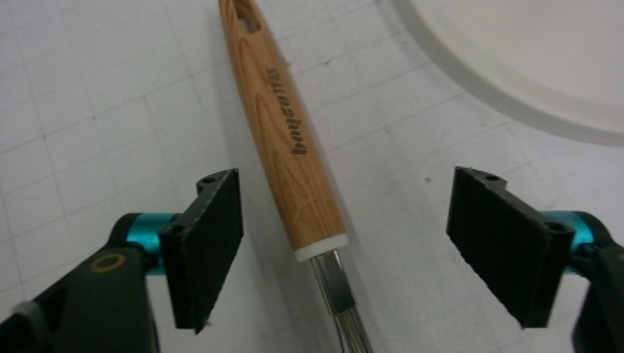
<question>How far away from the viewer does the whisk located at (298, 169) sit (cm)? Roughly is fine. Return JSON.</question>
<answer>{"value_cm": 11}</answer>
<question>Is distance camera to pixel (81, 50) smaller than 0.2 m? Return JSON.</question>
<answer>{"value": true}</answer>
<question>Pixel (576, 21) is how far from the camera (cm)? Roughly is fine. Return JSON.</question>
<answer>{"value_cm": 13}</answer>
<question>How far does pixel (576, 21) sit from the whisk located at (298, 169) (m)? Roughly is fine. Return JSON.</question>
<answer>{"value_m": 0.13}</answer>
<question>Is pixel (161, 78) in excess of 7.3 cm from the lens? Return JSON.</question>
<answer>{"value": true}</answer>
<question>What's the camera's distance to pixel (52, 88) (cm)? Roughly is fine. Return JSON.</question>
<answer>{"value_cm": 15}</answer>
